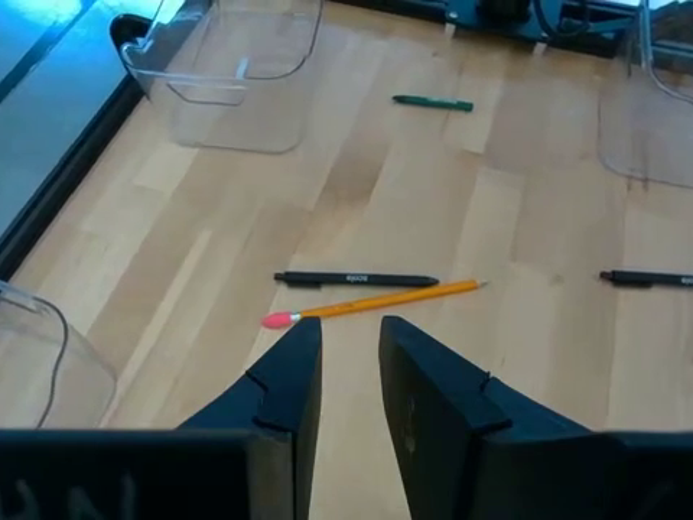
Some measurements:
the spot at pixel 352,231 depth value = 44.8cm
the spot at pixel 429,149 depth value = 49.9cm
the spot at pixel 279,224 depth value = 44.8cm
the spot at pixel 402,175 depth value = 48.1cm
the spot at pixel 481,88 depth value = 54.4cm
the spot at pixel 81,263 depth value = 42.0cm
